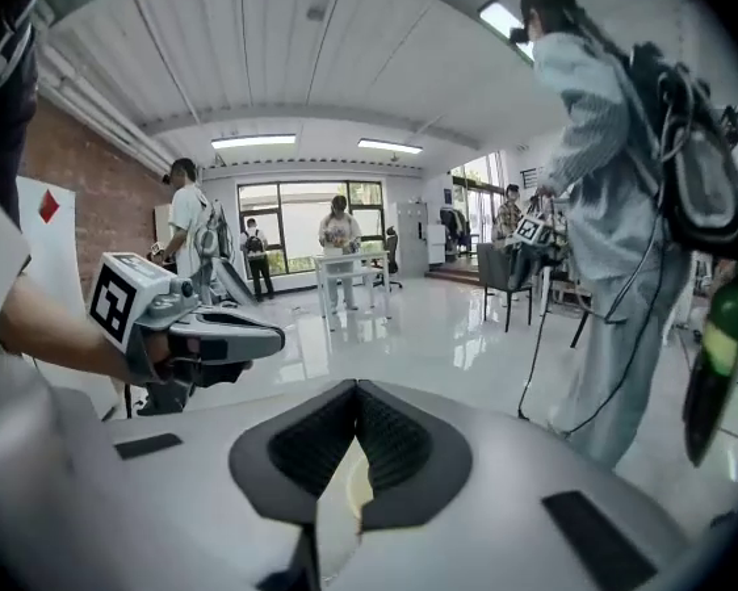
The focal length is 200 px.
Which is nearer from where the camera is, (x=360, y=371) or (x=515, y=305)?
(x=360, y=371)

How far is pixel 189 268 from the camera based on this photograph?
1014 mm

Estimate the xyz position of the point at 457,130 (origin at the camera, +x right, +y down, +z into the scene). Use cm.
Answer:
(161.2, -291.2, 276.1)

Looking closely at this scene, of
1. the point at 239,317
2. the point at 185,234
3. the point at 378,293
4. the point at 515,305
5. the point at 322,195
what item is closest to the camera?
the point at 239,317

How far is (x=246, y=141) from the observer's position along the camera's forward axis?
1998 millimetres

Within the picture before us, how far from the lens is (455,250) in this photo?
522.9 cm

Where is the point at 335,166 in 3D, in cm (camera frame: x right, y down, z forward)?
(-73.3, -290.4, 393.7)

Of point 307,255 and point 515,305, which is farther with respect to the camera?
point 307,255

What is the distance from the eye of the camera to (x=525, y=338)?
150.9 centimetres

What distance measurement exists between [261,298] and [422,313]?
10.683 ft

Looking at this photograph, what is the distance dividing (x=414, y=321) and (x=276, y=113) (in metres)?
3.114

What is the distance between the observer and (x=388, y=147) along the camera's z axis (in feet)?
9.263

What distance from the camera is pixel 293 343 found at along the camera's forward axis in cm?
187.1

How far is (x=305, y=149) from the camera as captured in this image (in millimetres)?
3174

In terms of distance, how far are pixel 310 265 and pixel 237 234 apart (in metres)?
1.809

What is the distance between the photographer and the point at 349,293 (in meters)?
2.790

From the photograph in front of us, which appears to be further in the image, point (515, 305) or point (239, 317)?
point (515, 305)

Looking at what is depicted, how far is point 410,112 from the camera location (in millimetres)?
2284

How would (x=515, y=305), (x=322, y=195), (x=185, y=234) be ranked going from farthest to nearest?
(x=322, y=195) → (x=515, y=305) → (x=185, y=234)

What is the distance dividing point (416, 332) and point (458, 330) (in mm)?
415

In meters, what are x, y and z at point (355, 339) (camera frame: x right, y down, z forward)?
(-0.131, 0.424, 1.886)

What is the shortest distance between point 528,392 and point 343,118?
3462mm

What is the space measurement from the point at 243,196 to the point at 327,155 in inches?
81.27
